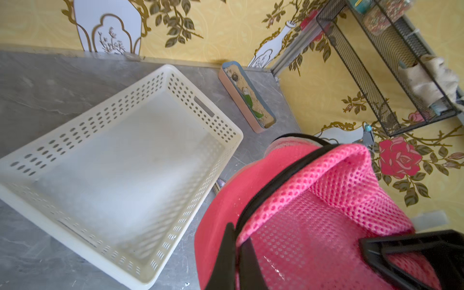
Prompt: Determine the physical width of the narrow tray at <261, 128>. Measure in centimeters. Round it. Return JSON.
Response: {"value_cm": 9}

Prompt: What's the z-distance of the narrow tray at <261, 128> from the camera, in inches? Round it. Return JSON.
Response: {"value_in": 21}

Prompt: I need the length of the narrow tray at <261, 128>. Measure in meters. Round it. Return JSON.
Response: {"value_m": 0.27}

